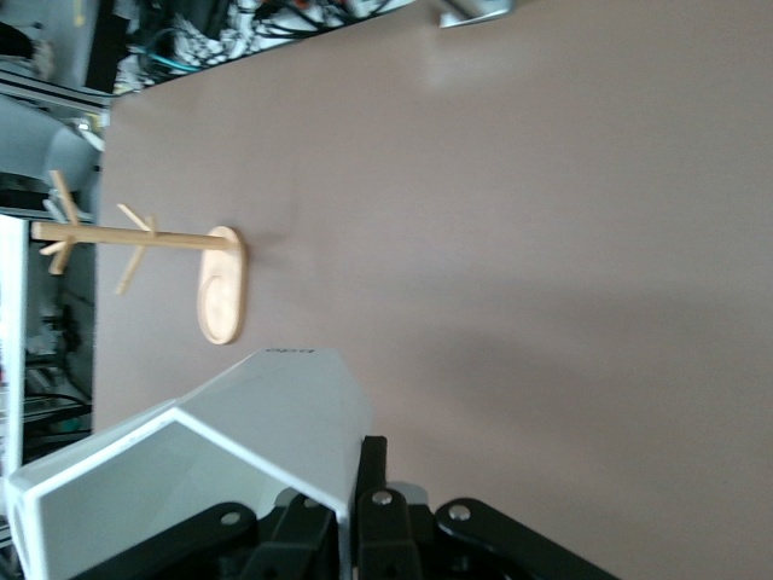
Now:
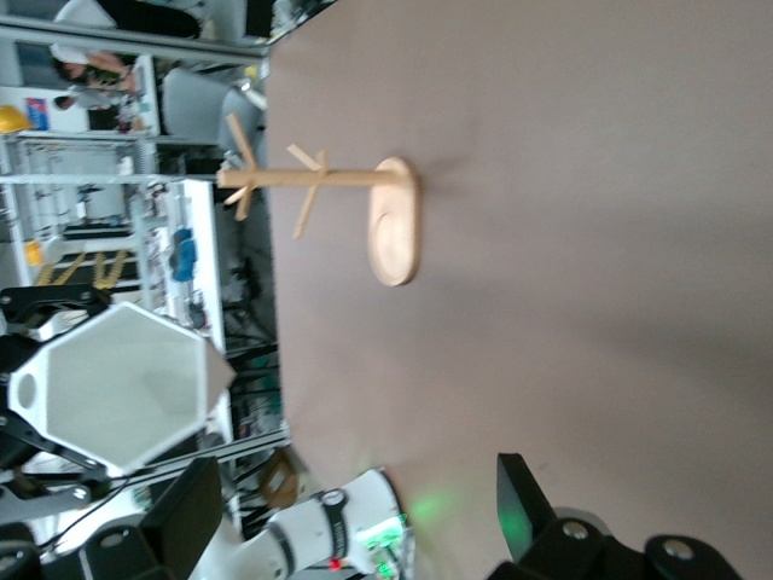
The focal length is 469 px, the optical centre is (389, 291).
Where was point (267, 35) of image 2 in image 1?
[110, 89]
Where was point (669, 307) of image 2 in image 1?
[427, 369]
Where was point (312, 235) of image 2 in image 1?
[141, 289]
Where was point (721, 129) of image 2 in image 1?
[456, 241]
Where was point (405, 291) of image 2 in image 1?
[229, 350]
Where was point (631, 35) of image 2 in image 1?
[404, 163]
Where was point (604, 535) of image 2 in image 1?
on the gripper
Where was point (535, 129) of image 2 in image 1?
[340, 220]
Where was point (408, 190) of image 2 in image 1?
[237, 257]
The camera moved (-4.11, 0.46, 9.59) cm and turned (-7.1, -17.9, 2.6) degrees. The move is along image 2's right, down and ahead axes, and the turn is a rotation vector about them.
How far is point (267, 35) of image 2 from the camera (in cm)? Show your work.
Same point in image 1: (110, 89)
Lens distortion: small
Corrected for the turn = (110, 89) rotated by (7.1, 17.9, -2.6) degrees = (263, 56)
Parallax in y = 56 - 35 = 21 px
Pixels from centre = 56 - 291 = -235 px
Depth = (focal length × move down - pixels from centre × move ahead) / parallax = (469 × 0.46 - (-235) × 9.59) / 21 = (215.74 - (-2253.65)) / 21 = 2469.39 / 21 = 117.6 cm
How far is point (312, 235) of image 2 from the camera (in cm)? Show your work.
Same point in image 1: (141, 289)
Lens distortion: small
Corrected for the turn = (141, 289) rotated by (7.1, 17.9, -2.6) degrees = (305, 240)
Parallax in x = 305 - 312 = -7 px, too small to triangulate
Depth by eye ≈ 119.9 cm
